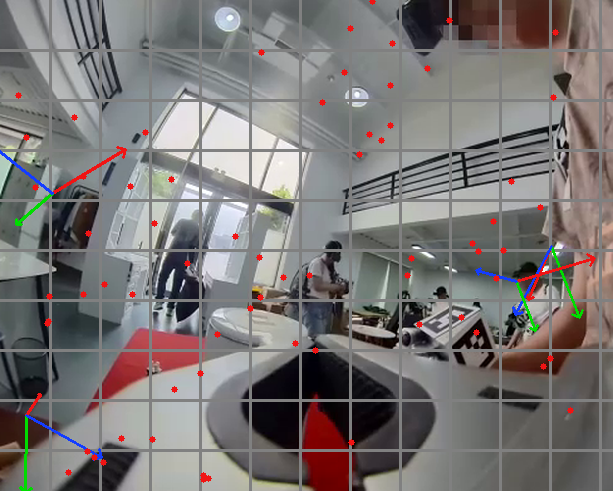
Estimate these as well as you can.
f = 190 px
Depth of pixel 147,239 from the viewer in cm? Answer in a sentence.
In this image, the depth of pixel 147,239 is roughly 264 centimeters.

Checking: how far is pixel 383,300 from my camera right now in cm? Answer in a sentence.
The estimated depth of pixel 383,300 from the camera is 530 centimeters.

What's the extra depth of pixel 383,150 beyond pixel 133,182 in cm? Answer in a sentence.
The depth of pixel 383,150 exceeds that of pixel 133,182 by 207 centimeters.

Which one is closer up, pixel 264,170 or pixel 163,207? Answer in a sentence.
In this photo, of pixel 264,170 and pixel 163,207, the one closer to the camera is pixel 163,207.

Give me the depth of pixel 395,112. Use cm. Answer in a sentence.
From the look of it, pixel 395,112 is 359 centimeters from the camera.

